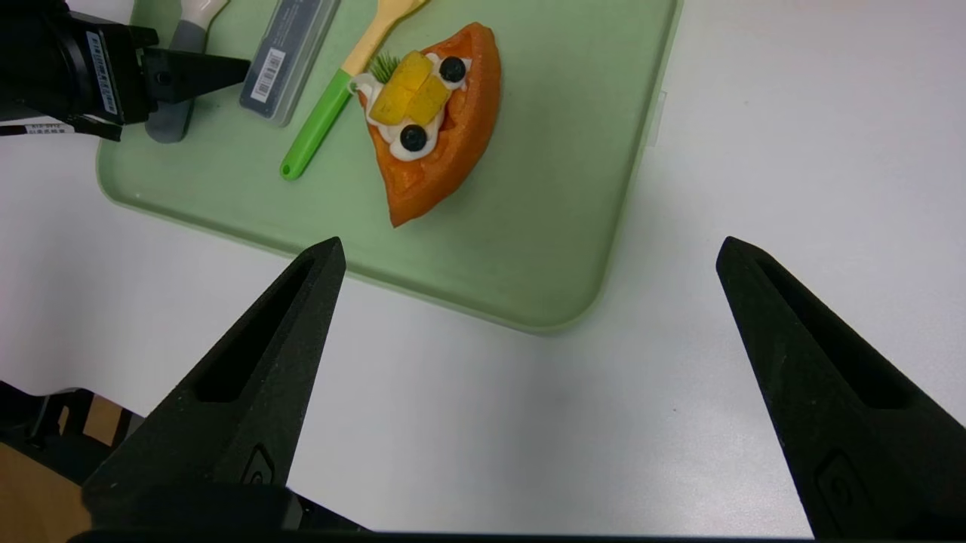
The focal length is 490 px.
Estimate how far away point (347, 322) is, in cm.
30.1
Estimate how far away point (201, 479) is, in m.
0.060
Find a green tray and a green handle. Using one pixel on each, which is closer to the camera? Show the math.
Green tray: at (501, 257), depth ≈ 27.3 cm
Green handle: at (303, 138), depth ≈ 30.3 cm
Compare the depths: 27.3 < 30.3
Answer: green tray
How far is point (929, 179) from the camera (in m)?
0.217
